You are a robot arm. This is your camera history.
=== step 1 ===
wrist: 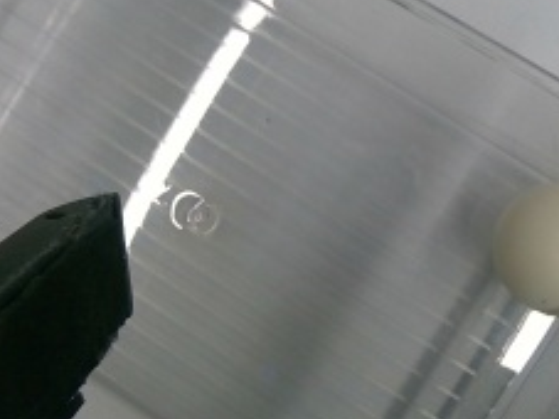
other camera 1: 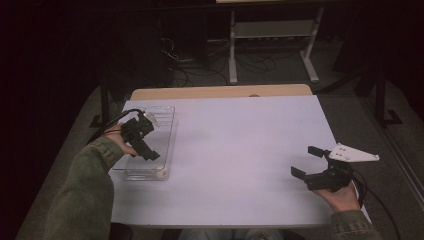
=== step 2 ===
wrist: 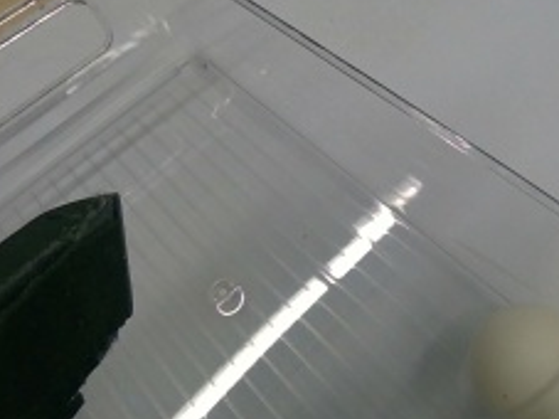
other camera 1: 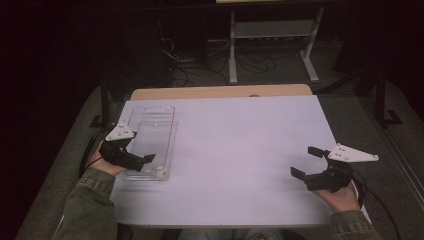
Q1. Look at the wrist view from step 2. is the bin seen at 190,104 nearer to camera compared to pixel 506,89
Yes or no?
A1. No.

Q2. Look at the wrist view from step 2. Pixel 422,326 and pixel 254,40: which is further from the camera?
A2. Pixel 254,40.

